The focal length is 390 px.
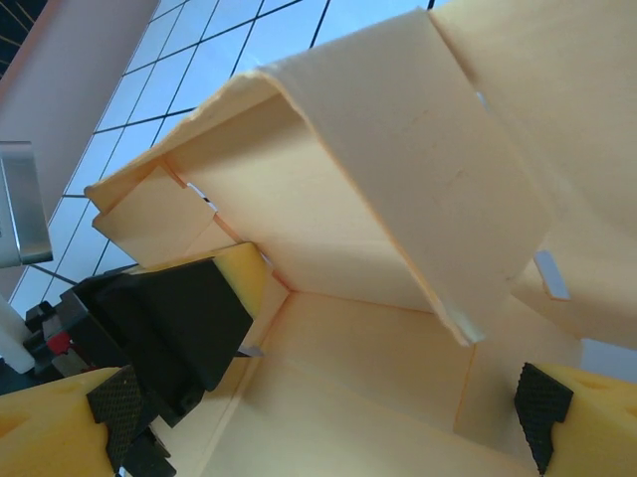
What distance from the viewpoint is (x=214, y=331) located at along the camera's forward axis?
0.171 metres

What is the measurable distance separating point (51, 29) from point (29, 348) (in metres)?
0.632

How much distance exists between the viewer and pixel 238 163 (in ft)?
0.441

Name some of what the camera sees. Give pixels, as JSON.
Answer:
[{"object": "loose wall", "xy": [398, 169]}]

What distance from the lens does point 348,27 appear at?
29.0 centimetres

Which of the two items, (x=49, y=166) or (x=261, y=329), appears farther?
(x=49, y=166)

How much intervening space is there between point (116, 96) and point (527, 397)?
632 mm

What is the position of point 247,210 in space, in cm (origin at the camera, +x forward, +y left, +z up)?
(16.3, 2.9, 1.4)

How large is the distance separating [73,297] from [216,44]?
36.0 cm

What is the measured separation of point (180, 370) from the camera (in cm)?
16.7

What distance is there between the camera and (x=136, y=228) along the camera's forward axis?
0.170 metres

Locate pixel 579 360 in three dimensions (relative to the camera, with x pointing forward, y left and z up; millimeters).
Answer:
(134, -90, -41)

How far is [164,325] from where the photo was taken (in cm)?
15.8

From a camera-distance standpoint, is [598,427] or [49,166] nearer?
[598,427]

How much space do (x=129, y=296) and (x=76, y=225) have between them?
382mm

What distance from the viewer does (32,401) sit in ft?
0.239

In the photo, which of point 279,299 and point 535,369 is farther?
point 279,299

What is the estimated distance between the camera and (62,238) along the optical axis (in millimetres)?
476
